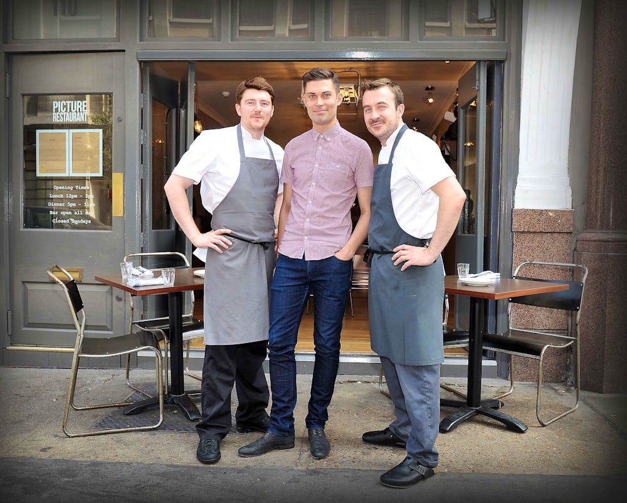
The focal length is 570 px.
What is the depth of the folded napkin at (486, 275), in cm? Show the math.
Edge pixels: (468, 274), (500, 275)
Actual size ≈ 18.5 cm
Apparent size = sqrt((500 - 468)^2 + (275 - 274)^2) = 32 px
Distance from the camera = focal length * actual size / apparent size = 570 * 18.5 / 32 = 329.5 cm
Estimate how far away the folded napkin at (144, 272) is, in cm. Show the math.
Edge pixels: (131, 270), (154, 276)
Actual size ≈ 13.5 cm
Apparent size = sqrt((154 - 131)^2 + (276 - 270)^2) = 24 px
Distance from the camera = focal length * actual size / apparent size = 570 * 13.5 / 24 = 320.6 cm
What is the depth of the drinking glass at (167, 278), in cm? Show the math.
Edge pixels: (168, 268), (168, 286)
Actual size ≈ 10.4 cm
Apparent size = 286 - 268 = 18 px
Distance from the camera = focal length * actual size / apparent size = 570 * 10.4 / 18 = 329.3 cm
